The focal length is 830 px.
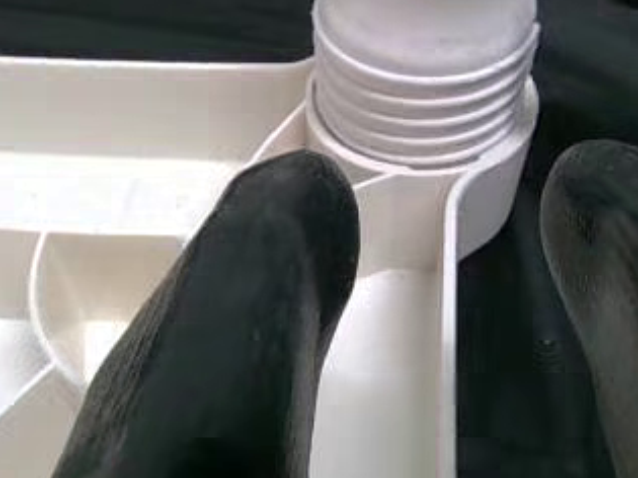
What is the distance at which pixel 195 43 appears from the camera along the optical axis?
280mm

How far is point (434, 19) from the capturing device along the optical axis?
16.7 cm

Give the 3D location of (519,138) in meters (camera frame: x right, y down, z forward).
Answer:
(0.047, -0.024, 0.193)

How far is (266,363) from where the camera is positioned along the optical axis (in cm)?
6.4

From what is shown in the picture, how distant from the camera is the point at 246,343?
0.064 m

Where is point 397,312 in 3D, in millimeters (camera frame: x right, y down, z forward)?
(18, 17, 198)

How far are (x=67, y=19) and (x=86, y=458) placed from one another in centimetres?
25.7

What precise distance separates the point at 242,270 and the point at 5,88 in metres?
0.176

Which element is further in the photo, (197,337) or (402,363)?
(402,363)

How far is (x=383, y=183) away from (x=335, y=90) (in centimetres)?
2.4

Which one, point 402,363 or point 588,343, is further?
point 402,363

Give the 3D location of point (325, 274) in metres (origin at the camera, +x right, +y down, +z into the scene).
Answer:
(0.001, 0.003, 0.083)

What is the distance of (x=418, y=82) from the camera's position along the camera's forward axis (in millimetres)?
172

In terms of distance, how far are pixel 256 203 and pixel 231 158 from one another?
15.1 centimetres

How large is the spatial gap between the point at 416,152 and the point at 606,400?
109 mm

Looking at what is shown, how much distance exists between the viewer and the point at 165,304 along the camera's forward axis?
7.0 cm

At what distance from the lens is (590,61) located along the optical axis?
10.47 inches

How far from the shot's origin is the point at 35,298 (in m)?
0.177

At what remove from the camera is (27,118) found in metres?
0.229

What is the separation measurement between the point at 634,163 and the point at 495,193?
116 millimetres
